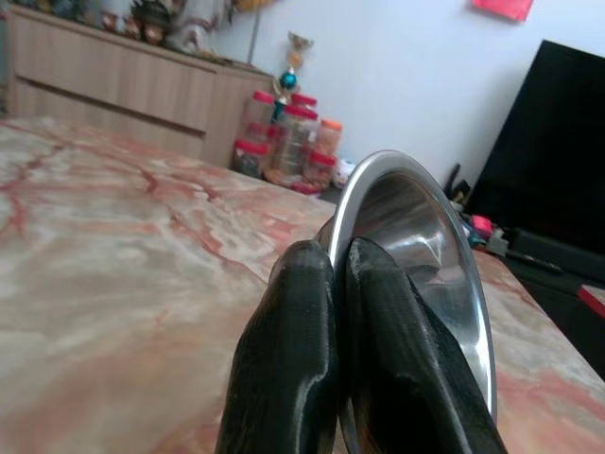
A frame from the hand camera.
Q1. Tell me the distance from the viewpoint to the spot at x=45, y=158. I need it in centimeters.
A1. About 52.5 cm from the camera.

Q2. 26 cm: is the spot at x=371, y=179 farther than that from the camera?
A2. no

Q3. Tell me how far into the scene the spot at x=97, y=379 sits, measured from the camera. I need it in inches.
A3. Around 8.9 in.

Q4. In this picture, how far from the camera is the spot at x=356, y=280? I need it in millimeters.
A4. The spot at x=356, y=280 sits about 77 mm away.

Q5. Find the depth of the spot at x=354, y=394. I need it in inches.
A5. 2.7 in from the camera.

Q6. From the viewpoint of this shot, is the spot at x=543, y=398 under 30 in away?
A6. yes

